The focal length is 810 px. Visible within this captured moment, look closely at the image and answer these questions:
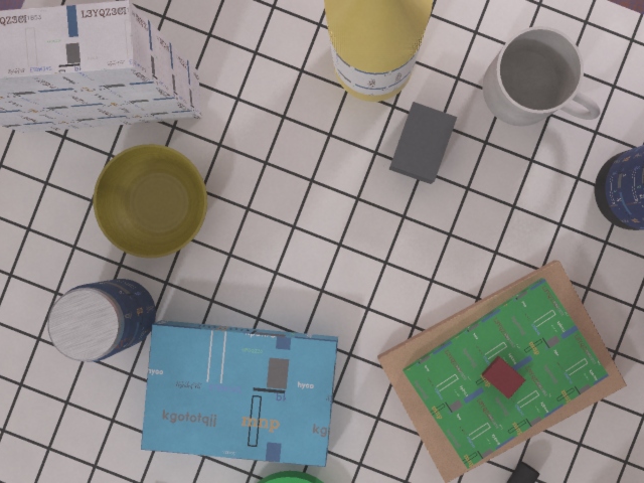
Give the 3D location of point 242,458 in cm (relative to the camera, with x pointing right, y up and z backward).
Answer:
(-8.4, -22.8, -85.6)

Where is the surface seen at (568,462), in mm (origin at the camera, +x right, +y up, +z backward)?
(270, -243, -879)

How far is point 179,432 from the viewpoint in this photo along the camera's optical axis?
0.859m

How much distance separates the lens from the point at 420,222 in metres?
0.886

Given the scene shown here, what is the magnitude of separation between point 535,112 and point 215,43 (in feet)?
1.165

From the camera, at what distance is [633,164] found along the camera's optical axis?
760 millimetres

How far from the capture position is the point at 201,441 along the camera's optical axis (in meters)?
0.858

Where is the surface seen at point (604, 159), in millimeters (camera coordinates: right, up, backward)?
(309, 90, -876)

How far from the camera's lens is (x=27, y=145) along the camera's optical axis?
90.6 cm

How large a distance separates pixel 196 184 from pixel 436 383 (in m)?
0.332

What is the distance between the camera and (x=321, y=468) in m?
0.892

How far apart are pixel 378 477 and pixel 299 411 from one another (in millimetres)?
124

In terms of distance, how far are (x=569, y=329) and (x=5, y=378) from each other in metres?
0.613

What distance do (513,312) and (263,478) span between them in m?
0.328

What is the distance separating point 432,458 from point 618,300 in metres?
0.267

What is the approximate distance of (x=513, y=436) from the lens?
84.0cm

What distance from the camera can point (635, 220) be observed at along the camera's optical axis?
795mm

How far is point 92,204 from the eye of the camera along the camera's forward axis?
2.963ft
